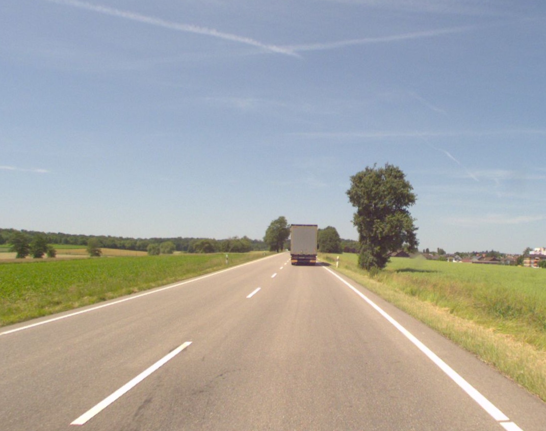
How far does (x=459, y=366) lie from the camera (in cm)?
599

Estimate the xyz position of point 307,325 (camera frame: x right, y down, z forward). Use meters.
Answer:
(0.74, 2.22, 9.95)

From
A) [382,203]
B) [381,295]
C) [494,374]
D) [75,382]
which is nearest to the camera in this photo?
[494,374]

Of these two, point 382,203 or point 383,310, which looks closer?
point 383,310

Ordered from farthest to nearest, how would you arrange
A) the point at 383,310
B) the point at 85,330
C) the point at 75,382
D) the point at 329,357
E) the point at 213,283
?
the point at 213,283 → the point at 383,310 → the point at 85,330 → the point at 329,357 → the point at 75,382

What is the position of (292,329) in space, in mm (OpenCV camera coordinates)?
(429, 2181, 9449)

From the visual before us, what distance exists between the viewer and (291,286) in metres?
21.2

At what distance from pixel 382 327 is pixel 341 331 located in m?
0.93

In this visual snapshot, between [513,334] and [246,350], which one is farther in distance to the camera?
[513,334]

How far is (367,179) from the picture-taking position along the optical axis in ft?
144

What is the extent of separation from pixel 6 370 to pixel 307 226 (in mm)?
40362

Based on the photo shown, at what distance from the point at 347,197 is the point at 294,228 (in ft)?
22.6

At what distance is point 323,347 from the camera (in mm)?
7706

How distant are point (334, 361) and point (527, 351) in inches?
132

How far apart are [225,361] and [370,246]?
120ft

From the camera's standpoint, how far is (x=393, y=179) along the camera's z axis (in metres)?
43.4

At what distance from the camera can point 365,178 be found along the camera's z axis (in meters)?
43.3

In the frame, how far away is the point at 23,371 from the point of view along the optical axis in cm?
676

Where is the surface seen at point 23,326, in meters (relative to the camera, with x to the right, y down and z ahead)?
(-5.20, 2.33, 10.88)

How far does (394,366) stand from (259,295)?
1114 cm

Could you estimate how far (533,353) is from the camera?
23.8 ft

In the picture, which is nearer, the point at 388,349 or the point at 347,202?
the point at 388,349

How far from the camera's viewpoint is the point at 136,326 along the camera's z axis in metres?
10.3
